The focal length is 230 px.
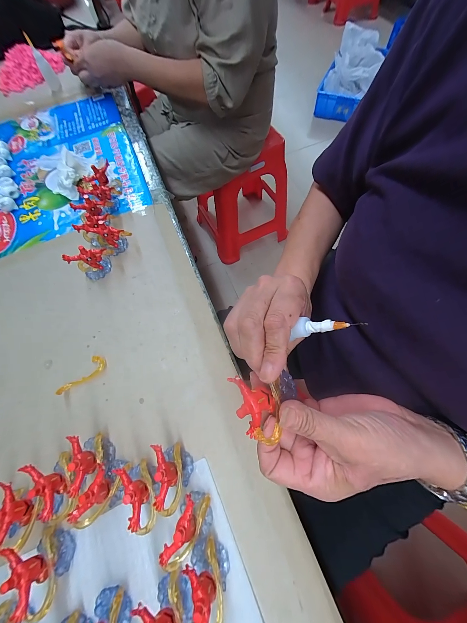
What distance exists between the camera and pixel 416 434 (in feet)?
0.541

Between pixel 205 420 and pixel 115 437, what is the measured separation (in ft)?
0.335

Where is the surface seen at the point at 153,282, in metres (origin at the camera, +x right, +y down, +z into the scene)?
(-0.116, -0.042, 0.333)

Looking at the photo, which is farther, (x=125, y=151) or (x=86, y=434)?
(x=125, y=151)

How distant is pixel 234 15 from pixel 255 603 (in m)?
0.870

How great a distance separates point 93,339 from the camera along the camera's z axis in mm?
302

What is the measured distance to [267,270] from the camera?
47.03 inches

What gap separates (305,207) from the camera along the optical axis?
0.346 m

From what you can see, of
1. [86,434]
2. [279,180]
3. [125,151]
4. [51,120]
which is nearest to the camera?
[86,434]

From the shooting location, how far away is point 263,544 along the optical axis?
21.8 cm

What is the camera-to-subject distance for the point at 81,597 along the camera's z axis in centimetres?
20.5

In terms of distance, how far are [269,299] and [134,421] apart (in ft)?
0.694

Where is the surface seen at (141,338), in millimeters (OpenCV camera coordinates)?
(-120, 36, 299)

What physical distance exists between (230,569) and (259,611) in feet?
0.120

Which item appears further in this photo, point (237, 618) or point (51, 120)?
point (51, 120)

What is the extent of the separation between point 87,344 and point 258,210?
1321mm

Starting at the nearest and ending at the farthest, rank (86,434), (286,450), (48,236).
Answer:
1. (286,450)
2. (86,434)
3. (48,236)

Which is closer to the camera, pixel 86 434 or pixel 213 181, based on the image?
pixel 86 434

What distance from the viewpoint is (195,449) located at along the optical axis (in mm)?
249

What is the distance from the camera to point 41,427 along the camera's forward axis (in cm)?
26.9

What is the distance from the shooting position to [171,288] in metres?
0.328

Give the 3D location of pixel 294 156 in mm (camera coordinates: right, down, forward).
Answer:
(387, -984, 1471)

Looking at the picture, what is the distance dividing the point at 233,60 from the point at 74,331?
2.034 ft
